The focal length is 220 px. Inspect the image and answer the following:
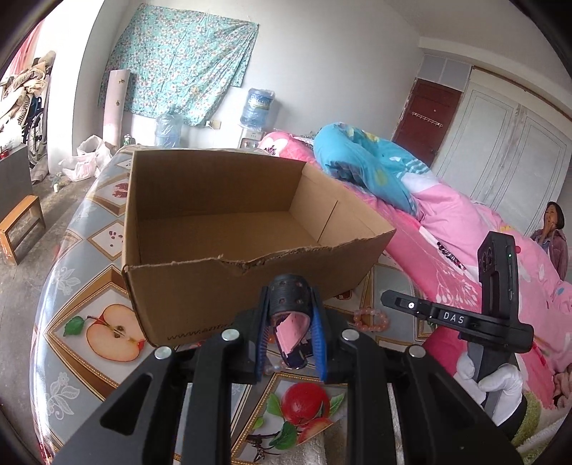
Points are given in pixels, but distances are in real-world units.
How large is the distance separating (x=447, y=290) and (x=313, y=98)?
2420 millimetres

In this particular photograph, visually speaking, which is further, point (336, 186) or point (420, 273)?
point (420, 273)

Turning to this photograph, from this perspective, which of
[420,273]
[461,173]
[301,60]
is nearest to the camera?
[420,273]

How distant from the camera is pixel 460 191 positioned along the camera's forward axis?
2.020m

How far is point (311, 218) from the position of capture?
402mm

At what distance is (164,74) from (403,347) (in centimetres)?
232.7

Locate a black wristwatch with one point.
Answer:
(289, 315)

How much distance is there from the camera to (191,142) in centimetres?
189.4

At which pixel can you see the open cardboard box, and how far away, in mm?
(215, 229), 334 mm

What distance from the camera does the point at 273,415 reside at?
15.3cm

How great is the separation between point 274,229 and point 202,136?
200.2 centimetres

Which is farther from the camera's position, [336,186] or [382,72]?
[382,72]

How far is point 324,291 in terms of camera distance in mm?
262

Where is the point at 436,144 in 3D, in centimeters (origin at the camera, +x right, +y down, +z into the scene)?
(199.2, -127.6, 221.0)

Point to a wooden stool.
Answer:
(21, 229)

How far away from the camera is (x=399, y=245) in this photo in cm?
44.8

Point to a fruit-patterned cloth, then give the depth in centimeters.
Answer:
[107, 322], 15.7 centimeters

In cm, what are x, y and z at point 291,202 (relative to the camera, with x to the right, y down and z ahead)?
(1.0, -7.8, 44.4)

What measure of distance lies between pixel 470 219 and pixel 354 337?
652 millimetres

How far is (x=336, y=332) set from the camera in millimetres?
79

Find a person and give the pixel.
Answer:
[554, 233]

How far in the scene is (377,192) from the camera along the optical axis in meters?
0.630
